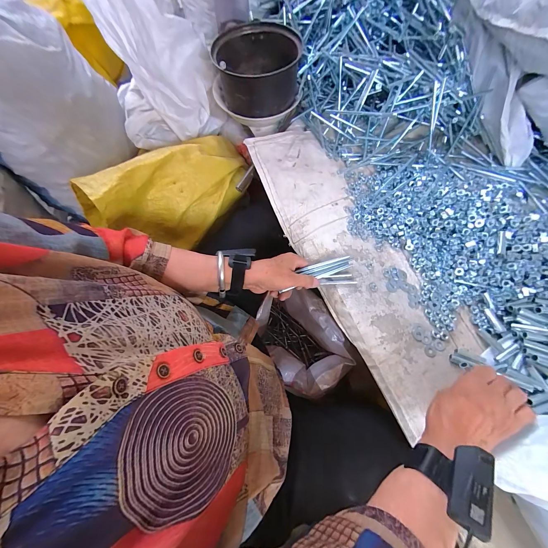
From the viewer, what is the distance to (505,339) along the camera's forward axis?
40.0cm

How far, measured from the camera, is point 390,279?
1.471ft

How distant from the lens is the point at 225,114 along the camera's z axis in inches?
23.59

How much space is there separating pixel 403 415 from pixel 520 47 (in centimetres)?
62.4

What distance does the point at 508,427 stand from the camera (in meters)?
0.305

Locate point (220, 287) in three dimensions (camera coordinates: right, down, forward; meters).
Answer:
(-0.085, 0.021, 0.390)

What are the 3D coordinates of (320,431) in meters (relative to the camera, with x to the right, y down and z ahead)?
(0.080, 0.273, 0.429)

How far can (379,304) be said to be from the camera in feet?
1.445

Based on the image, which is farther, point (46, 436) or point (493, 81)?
point (493, 81)

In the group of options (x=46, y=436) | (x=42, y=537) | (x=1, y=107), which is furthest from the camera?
(x=1, y=107)

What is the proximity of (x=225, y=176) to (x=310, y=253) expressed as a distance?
0.843 feet

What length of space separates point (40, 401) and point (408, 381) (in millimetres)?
440

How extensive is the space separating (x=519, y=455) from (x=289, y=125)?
677 mm

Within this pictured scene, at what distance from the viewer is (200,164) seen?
511mm

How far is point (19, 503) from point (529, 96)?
817 millimetres

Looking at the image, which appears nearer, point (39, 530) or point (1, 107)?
point (39, 530)

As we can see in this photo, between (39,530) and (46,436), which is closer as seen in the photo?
(39,530)

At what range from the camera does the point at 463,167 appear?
502 millimetres

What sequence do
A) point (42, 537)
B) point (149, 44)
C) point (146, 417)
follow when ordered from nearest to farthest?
point (42, 537), point (146, 417), point (149, 44)

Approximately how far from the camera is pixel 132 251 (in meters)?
0.338

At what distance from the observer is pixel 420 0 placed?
452 mm

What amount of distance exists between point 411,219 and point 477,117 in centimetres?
28.6

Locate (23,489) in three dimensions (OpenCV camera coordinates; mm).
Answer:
(-134, 115, 132)
